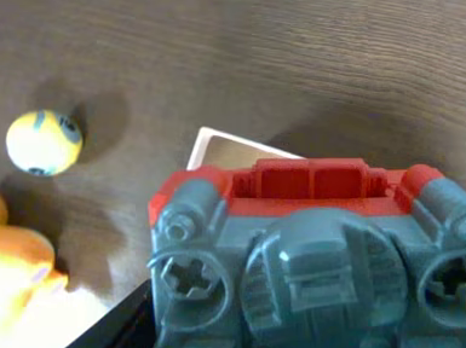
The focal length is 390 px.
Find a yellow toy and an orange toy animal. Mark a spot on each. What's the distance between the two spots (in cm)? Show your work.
Yellow toy: pixel (44, 138), depth ≈ 33.5 cm
Orange toy animal: pixel (1, 253), depth ≈ 32.5 cm
Difference across the image ≈ 10.1 cm
Depth difference = 33.5 - 32.5 = 1.0 cm
Total distance = sqrt(difference across the image^2 + depth difference^2) = sqrt(10.1^2 + 1.0^2) = 10.1 cm
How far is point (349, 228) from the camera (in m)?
0.071
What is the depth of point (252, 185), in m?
0.105
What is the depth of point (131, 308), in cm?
7.3
